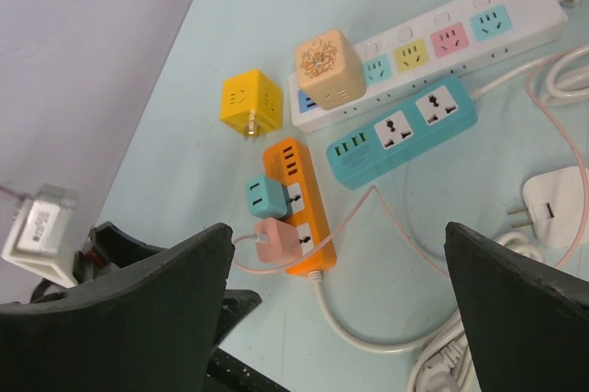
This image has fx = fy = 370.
Q1. Is the left half of the image free of the white plug at column 554, row 188?
A1. Yes

Q2. If I exchange the positions of the orange power strip at column 287, row 158 and the white plug at column 554, row 188, which way does the white plug at column 554, row 188 travel in this photo, left or right?
A2. Left

Q3. Which piece, right or left, would the blue power strip at column 435, row 114 land in if the picture were sliced top to bottom at a point between the blue power strip at column 435, row 114 and the pink plug at column 280, row 251?
A3. Right

Q4. Which is nearer to bumping into the bottom border of the picture: the orange power strip at column 287, row 158 or the pink plug at column 280, row 251?
A4. The pink plug

Q5. Would a block dropped immediately to the image-left of the blue power strip at column 435, row 114 crowd the space between the blue power strip at column 435, row 114 and the pink plug at column 280, row 251?
A5. Yes

Q6. If you pan a magnifier downward starting at the photo's top edge, which of the white power strip at column 507, row 19 or the orange power strip at column 287, row 158 does it pass over first?
A6. The white power strip

